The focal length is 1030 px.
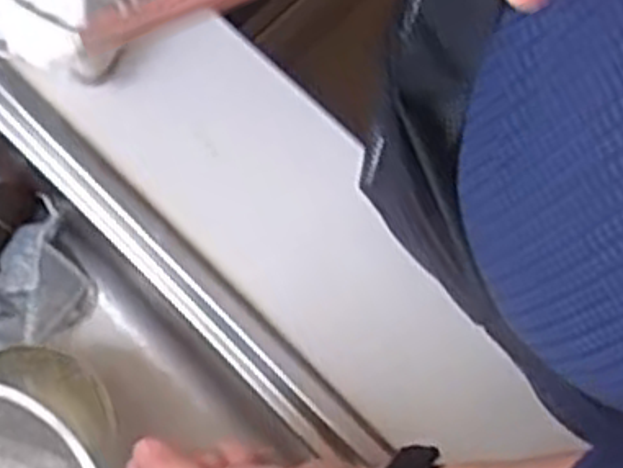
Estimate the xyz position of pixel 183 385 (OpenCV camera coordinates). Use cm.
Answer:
(-10.1, 11.9, 82.8)

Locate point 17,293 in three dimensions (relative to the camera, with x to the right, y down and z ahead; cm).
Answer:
(-22.8, 4.6, 80.0)

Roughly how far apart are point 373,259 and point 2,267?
333mm

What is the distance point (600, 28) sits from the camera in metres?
0.373

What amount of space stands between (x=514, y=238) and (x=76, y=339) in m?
0.465

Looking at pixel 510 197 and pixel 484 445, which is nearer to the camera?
pixel 510 197

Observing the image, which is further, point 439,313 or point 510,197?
point 439,313

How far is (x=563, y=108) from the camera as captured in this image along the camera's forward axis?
41.1 centimetres

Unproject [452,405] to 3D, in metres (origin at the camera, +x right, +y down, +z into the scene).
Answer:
(0.083, 0.101, 0.624)

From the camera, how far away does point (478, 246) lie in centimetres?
51.0

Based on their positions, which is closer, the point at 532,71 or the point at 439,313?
the point at 532,71

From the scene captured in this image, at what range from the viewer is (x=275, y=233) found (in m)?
0.645

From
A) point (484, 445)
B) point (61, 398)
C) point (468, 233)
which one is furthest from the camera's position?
point (61, 398)

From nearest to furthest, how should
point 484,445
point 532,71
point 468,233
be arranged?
point 532,71
point 468,233
point 484,445

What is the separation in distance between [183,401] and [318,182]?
0.264 m

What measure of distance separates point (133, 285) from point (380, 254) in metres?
0.271

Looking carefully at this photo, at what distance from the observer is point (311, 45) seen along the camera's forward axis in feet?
4.553

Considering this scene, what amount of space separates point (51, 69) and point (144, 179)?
0.093 m

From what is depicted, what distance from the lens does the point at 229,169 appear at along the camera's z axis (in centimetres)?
64.9

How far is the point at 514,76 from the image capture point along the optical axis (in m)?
0.453

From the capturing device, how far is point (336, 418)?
2.046ft

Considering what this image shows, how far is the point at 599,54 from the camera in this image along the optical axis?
1.239ft

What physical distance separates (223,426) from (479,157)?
1.320ft
